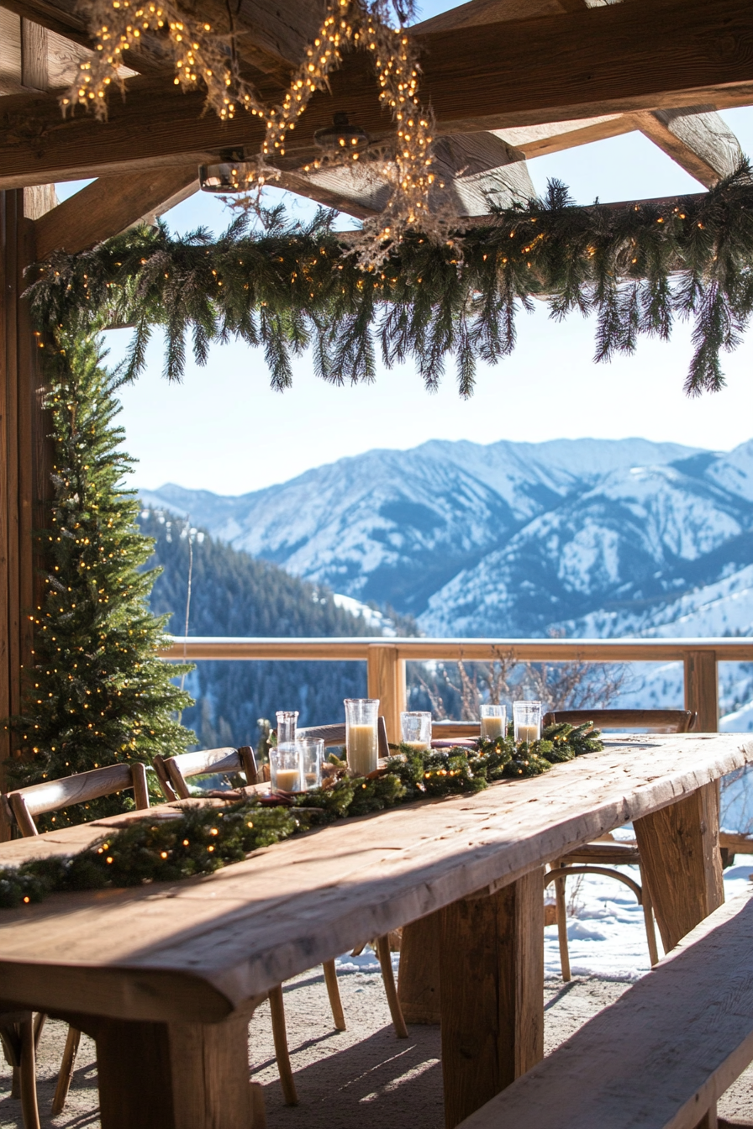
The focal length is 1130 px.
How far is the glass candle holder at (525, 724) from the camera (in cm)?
295.5
